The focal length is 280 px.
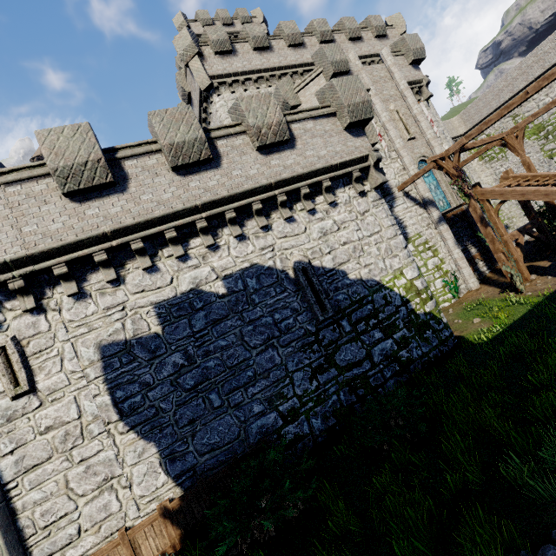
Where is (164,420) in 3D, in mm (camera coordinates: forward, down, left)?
(7750, 3984, 3161)

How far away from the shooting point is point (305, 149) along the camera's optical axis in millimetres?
10484

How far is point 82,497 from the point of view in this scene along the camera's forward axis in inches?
271

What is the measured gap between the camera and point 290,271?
979 centimetres

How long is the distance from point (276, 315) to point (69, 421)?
6.23 m

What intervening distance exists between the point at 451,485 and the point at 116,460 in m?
7.74

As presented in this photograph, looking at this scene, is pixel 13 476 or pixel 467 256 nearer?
pixel 13 476

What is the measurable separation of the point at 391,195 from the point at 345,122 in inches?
309

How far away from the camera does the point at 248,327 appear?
29.4 ft

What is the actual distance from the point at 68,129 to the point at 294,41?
2079cm

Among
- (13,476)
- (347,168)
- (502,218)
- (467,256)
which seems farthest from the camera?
(502,218)

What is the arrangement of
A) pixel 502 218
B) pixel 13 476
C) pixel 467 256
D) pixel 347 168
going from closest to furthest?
pixel 13 476
pixel 347 168
pixel 467 256
pixel 502 218

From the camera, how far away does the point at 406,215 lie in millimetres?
17266

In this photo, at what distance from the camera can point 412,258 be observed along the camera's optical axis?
1161cm

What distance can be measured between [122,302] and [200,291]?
221 cm

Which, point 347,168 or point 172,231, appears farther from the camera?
point 347,168

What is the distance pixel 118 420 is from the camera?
7.45m

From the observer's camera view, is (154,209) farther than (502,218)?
No

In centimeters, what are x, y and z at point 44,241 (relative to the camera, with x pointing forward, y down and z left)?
(742, -99, 622)

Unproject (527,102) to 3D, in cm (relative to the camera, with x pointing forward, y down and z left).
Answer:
(3147, -1991, -2827)

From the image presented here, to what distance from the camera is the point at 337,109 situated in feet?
36.6

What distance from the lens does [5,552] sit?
20.1ft

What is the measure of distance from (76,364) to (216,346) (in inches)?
145
